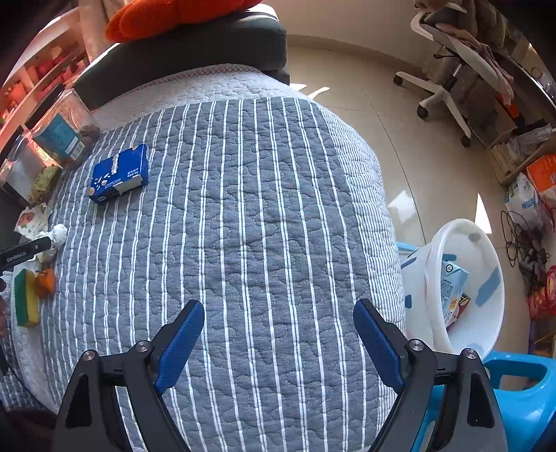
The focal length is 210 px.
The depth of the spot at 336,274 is 20.8cm.
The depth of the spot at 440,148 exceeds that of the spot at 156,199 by 46.0cm.
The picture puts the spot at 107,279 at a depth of 19.1cm.
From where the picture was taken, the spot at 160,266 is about 20.1cm away.
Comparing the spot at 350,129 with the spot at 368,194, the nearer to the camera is the spot at 368,194.
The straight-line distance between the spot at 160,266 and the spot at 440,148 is 107.8cm.
